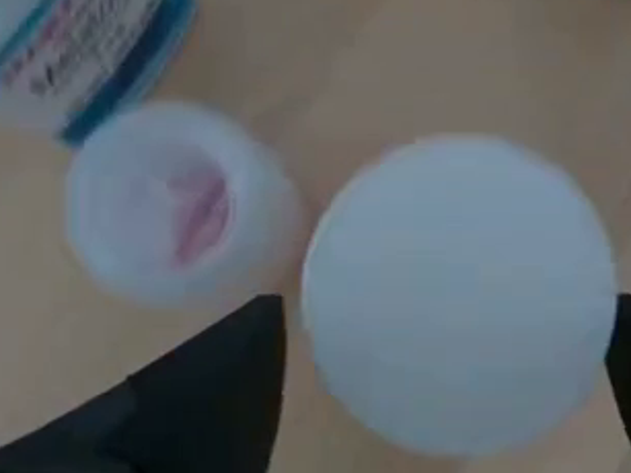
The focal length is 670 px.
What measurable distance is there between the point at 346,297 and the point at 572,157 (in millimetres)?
88

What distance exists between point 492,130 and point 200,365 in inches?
3.90

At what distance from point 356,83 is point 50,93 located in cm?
6.7

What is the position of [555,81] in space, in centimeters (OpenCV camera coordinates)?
(5.8, -3.7, 15.3)

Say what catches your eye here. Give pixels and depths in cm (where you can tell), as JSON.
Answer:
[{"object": "small pink-tinted capped bottle", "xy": [177, 210]}, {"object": "white cap", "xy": [457, 293], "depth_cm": 8.8}]

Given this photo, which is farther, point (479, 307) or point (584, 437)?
point (584, 437)

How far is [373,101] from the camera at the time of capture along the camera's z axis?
15.6 centimetres

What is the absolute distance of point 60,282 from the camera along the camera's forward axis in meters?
0.159

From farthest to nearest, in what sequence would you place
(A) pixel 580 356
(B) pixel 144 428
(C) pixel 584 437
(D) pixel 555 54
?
(C) pixel 584 437
(D) pixel 555 54
(A) pixel 580 356
(B) pixel 144 428

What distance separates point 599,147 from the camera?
0.151 meters

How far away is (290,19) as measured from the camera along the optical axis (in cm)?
15.8

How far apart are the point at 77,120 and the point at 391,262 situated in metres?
0.081

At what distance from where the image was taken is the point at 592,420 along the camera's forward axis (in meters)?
0.285

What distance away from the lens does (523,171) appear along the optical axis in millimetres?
88

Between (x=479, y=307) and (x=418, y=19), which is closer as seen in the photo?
(x=479, y=307)

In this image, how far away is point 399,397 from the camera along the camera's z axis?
90mm

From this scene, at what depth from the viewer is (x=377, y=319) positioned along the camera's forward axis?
90 mm

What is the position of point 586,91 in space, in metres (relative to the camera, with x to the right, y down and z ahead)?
(0.065, -0.035, 0.152)
